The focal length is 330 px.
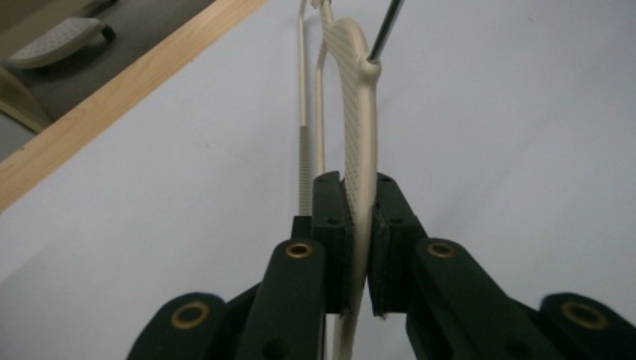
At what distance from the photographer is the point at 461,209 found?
186 millimetres

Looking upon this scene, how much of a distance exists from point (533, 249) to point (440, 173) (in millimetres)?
63

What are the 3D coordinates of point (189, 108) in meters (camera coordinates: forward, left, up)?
(0.274, 0.109, 0.060)

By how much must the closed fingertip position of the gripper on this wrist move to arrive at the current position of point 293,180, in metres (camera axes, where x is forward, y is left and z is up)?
(0.105, 0.027, 0.007)

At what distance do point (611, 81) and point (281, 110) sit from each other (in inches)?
8.69

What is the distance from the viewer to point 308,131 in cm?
23.7

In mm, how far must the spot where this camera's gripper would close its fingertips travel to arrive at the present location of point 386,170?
102

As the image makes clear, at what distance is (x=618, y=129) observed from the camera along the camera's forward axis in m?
0.190

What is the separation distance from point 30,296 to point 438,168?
281mm

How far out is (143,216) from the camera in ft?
0.754

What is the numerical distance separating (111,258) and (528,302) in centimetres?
25.0

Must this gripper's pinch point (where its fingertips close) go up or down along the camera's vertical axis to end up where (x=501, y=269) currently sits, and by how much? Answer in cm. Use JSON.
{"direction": "down", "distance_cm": 3.9}

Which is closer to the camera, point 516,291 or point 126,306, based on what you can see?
point 516,291

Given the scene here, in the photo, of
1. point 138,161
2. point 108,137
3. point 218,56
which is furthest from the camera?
point 218,56

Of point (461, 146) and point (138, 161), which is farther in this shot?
point (138, 161)

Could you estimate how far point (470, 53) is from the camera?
0.241 meters

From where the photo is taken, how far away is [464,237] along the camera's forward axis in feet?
0.581

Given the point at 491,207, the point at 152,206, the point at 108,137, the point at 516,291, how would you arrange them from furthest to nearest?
1. the point at 108,137
2. the point at 152,206
3. the point at 491,207
4. the point at 516,291

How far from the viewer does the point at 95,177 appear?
0.848ft

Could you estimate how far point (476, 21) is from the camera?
25.6 cm

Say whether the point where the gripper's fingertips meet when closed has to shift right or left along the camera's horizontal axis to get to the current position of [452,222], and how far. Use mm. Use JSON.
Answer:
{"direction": "right", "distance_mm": 66}

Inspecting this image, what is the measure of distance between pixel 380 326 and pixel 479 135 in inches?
5.19

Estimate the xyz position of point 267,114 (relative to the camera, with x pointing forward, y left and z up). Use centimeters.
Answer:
(25.3, 3.9, 5.1)

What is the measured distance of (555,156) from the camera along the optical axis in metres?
0.190

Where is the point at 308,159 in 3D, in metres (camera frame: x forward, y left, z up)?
(0.225, 0.007, 0.014)

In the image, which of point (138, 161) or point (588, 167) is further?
point (138, 161)

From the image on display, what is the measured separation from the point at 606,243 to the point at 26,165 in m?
0.455
